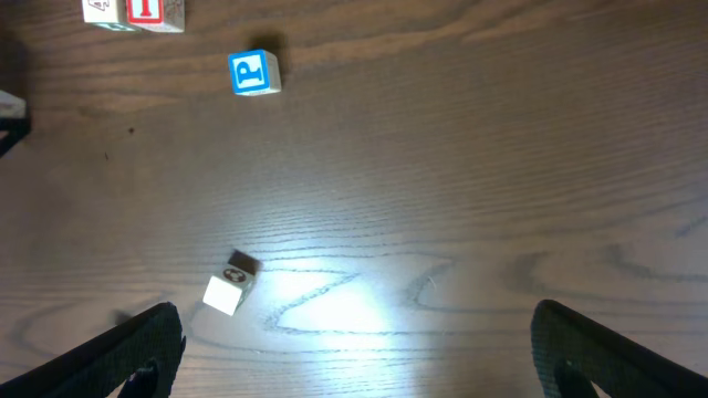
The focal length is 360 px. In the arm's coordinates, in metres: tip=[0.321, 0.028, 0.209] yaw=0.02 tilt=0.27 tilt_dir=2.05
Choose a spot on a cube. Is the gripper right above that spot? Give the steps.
Cube: at (254, 70)
Where the gripper would land: (383, 189)
Error right in the picture ≈ -0.098 m
Error up in the picture ≈ 0.096 m
Picture right, in the arm's axes = (cos(yaw), sin(yaw)) = (cos(0.02), sin(0.02)) = (1.000, 0.020)
Picture up, in the arm's axes = (-sin(yaw), cos(yaw)) = (-0.020, 1.000)
Move = error right × picture right + error up × picture up = -0.098 × (1.000, 0.020) + 0.096 × (-0.020, 1.000) = (-0.100, 0.094) m
Goal = tip + move = (0.321, 0.028) + (-0.100, 0.094) = (0.221, 0.122) m
Distance to move = √((-0.100)² + 0.094²) = 0.137 m
Lined up (within 0.02 m)? 0.137 ≥ 0.02, so no
